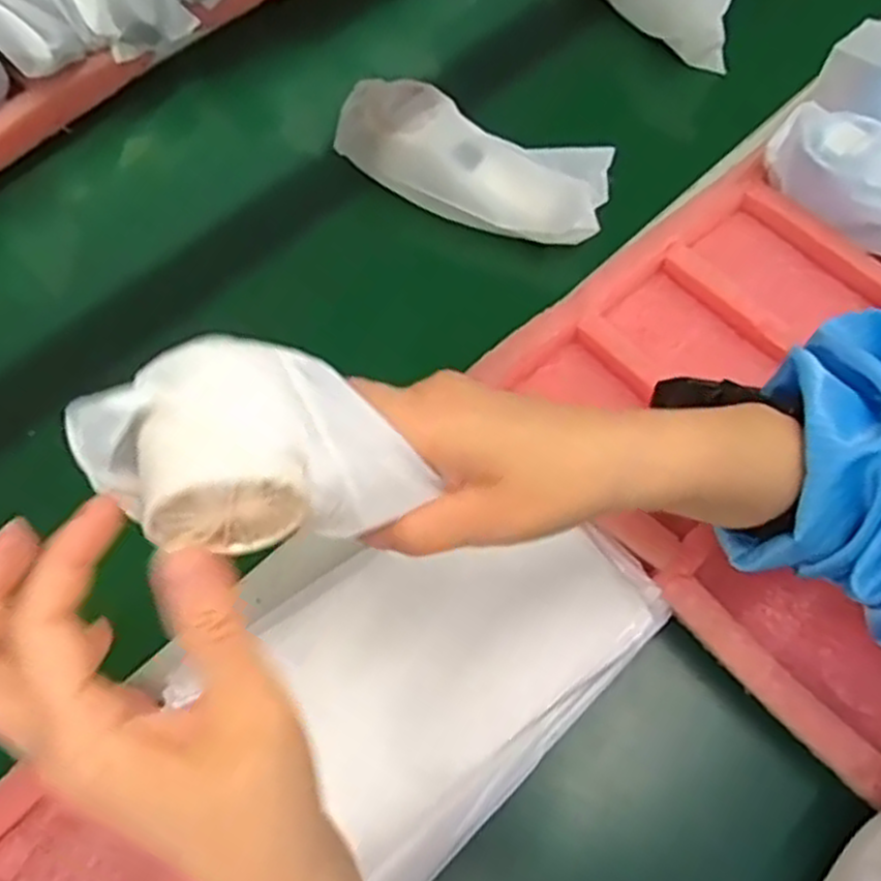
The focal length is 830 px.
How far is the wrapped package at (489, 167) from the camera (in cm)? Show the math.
Opposite edges: (340, 109), (606, 201)
Actual size: about 19.9 cm
Size in pixels = sqrt((606 - 340)^2 + (201 - 109)^2) = 281 px
Distance = focal length * actual size / size in pixels = 830 * 19.9 / 281 = 58.8 cm
